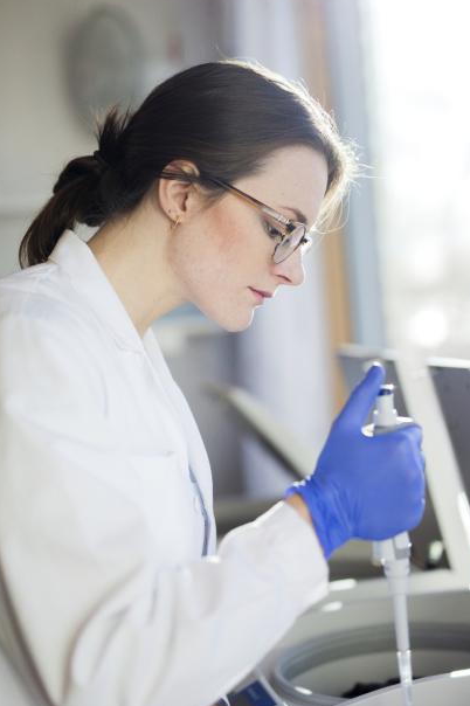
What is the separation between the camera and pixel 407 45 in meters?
2.96

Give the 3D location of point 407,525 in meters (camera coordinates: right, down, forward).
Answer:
(0.19, 0.19, 1.06)

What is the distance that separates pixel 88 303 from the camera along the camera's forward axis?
1187 millimetres

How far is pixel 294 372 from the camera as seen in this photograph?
11.0 ft

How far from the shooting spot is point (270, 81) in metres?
1.28

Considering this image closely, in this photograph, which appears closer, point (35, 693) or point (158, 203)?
point (35, 693)

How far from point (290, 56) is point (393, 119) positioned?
1.48 ft

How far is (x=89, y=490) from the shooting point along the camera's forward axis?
895 mm

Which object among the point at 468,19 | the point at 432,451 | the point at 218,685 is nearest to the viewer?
the point at 218,685

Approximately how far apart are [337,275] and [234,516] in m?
1.02

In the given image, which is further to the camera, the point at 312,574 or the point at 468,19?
the point at 468,19

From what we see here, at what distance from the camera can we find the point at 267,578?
0.95m

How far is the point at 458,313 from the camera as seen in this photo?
2.77 m

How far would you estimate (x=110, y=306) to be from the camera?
122 centimetres

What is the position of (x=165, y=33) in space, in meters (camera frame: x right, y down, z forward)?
(-0.29, -1.31, 3.88)

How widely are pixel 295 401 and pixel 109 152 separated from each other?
2.07 metres

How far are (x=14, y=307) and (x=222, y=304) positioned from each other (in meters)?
0.35

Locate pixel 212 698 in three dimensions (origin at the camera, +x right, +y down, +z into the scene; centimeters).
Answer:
(-2, 33, 92)

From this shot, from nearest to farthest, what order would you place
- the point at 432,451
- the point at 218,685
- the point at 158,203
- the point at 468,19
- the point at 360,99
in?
1. the point at 218,685
2. the point at 158,203
3. the point at 432,451
4. the point at 468,19
5. the point at 360,99

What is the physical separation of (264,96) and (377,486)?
540 mm

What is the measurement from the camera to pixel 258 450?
3663mm

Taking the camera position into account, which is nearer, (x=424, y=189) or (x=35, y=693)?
(x=35, y=693)

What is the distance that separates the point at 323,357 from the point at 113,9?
1.66 m
